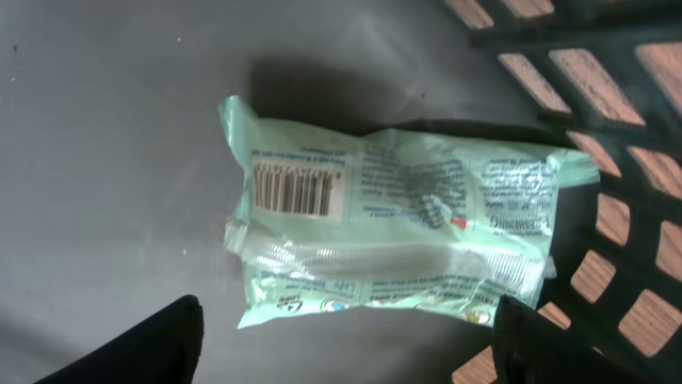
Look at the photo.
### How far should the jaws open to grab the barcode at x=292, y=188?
1.4 cm

